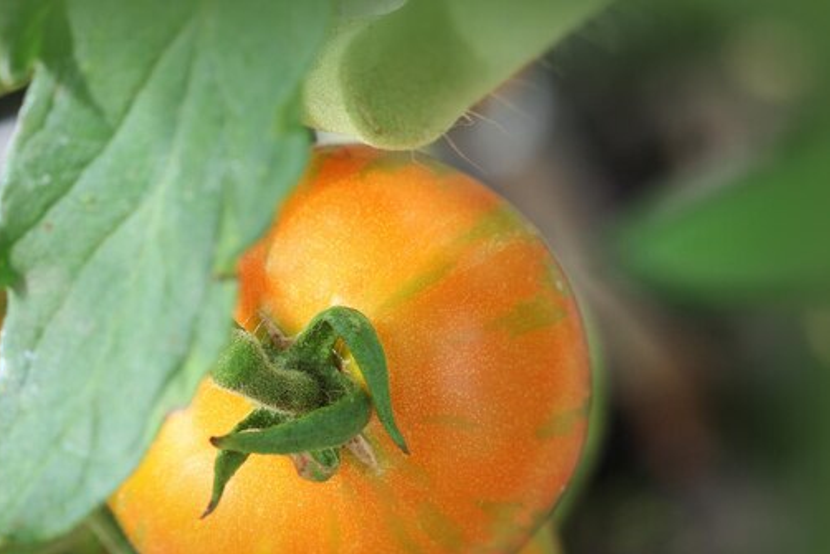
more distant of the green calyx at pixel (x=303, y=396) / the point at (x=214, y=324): The green calyx at pixel (x=303, y=396).
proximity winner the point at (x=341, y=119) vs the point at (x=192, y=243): The point at (x=192, y=243).
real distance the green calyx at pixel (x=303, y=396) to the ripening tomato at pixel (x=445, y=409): 0.02 metres.
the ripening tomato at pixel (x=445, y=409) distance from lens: 0.25 metres.
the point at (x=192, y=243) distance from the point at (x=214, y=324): 0.01 metres.
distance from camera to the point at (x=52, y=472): 0.22 metres.
